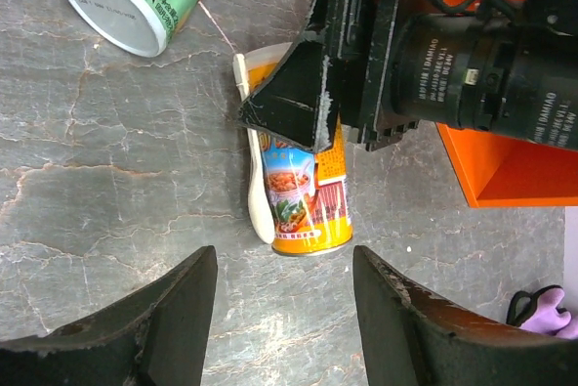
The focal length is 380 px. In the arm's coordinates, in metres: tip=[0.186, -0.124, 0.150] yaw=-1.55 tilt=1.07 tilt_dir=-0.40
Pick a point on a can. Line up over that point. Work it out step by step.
Can: at (137, 8)
Where the gripper would land: (162, 242)
Offset right in the image ≈ -0.035 m
Offset up in the image ≈ 0.127 m
Image right, in the arm's axes = (cos(yaw), sin(yaw)) = (cos(-1.55), sin(-1.55)) = (0.021, -1.000)
Image up, in the arm's axes = (-sin(yaw), cos(yaw)) = (1.000, 0.021)
Move = offset right × image right + offset up × image up = -0.035 × (0.021, -1.000) + 0.127 × (1.000, 0.021) = (0.126, 0.038) m
Goal = tip + move = (0.186, -0.124) + (0.126, 0.038) = (0.312, -0.086) m
Length of the move = √(0.126² + 0.038²) = 0.132 m
Already lined up (within 0.02 m)? 0.132 ≥ 0.02, so no
